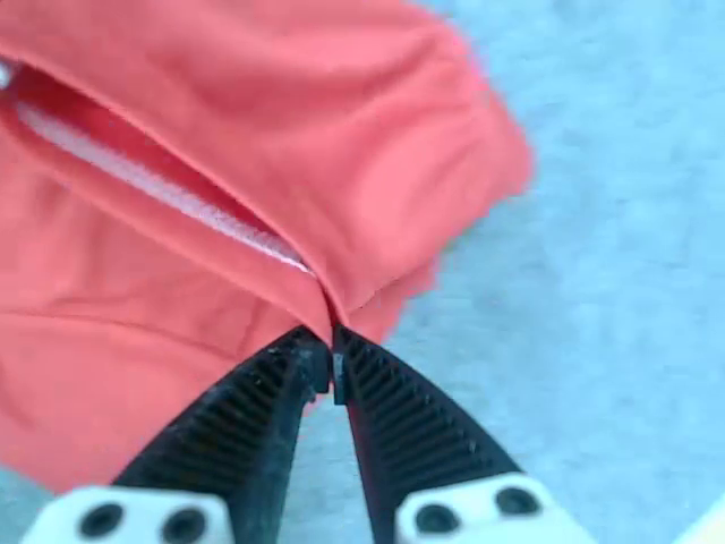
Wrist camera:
**What is the depth value of the spot at 421,430?
1) 10cm
2) 20cm**
1)

**What is the depth value of the spot at 670,43?
1) 12cm
2) 3cm
3) 6cm
4) 25cm**
4)

**What is the depth value of the spot at 716,254?
1) 15cm
2) 31cm**
2)

**What is the depth value of the spot at 599,226?
1) 6cm
2) 27cm
3) 13cm
4) 3cm**
2)

**What is the depth value of the spot at 625,212?
1) 28cm
2) 6cm
3) 58cm
4) 13cm**
1)

**What is the depth value of the spot at 273,427?
1) 10cm
2) 21cm**
1)

**Camera-to-spot at 147,485 range?
1) 12cm
2) 8cm
3) 18cm**
2)

